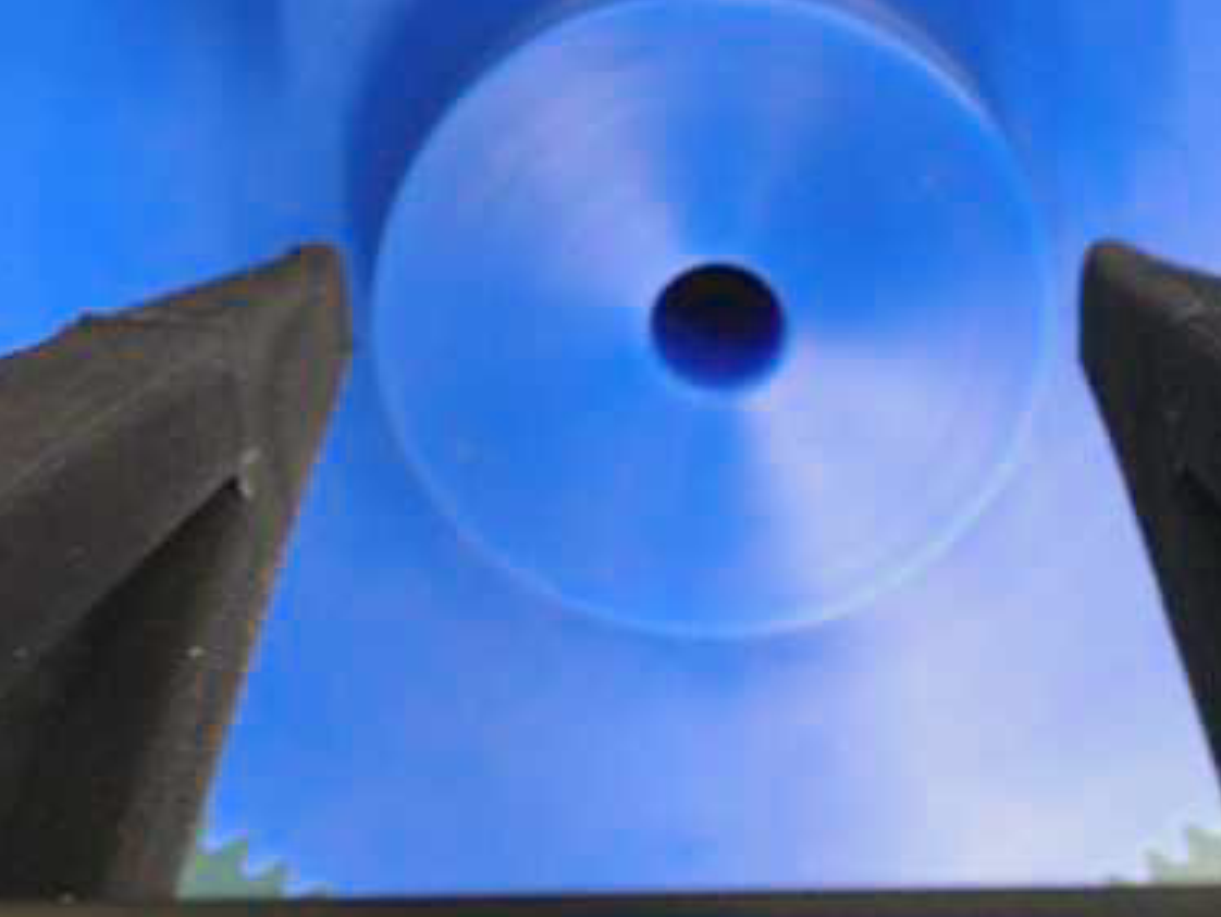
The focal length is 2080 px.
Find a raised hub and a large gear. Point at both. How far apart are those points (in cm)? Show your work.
Raised hub: at (706, 301), depth: about 19.8 cm
Large gear: at (706, 76), depth: about 18.4 cm
Difference across the image: about 2.1 cm
Depth difference = 19.8 - 18.4 = 1.4 cm
Straight-line distance = sqrt(difference across the image^2 + depth difference^2) = sqrt(2.1^2 + 1.4^2) = 2.5 cm
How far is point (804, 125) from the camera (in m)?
0.185
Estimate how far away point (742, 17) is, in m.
0.183
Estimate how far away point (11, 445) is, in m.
0.116
